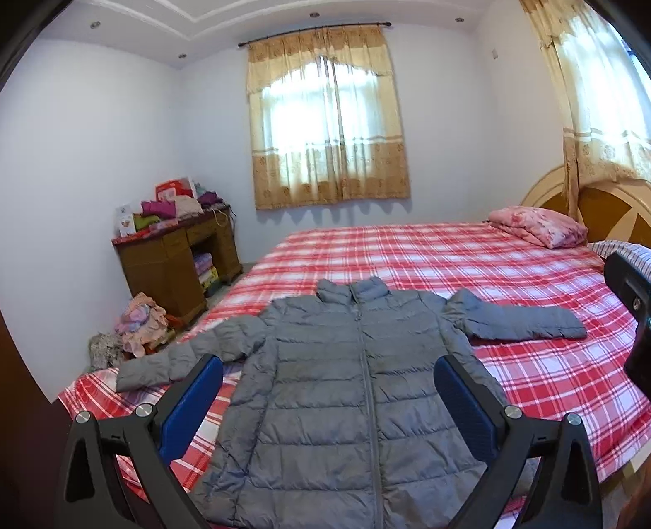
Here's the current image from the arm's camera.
Depth comparison between the wooden desk and the spot at pixel (288, 283): which is farther? Use a full sentence. (Use "n/a" if it's out of view.)

Between the wooden desk and the spot at pixel (288, 283), the more distant from the lens is the wooden desk.

Does the gap between the lens and the grey puffer jacket @ (350, 394) exceed 690 mm? (Use "n/a" if it's out of view.)

No

I want the one farther from the camera, the spot at pixel (351, 422) or the spot at pixel (508, 201). Use a full sentence.

Measured from the camera, the farther of the spot at pixel (351, 422) and the spot at pixel (508, 201) is the spot at pixel (508, 201).

What is the distance between the camera and the spot at pixel (188, 174)? Use a full sentence.

From where the picture was taken, the spot at pixel (188, 174) is about 2342 mm away.

Which has the larger depth value, the spot at pixel (488, 295) or the red plaid bed @ (429, 262)? Use a full sentence. (Use "n/a" if it's out of view.)

When the spot at pixel (488, 295) and the red plaid bed @ (429, 262) are compared by camera distance, the farther is the red plaid bed @ (429, 262).

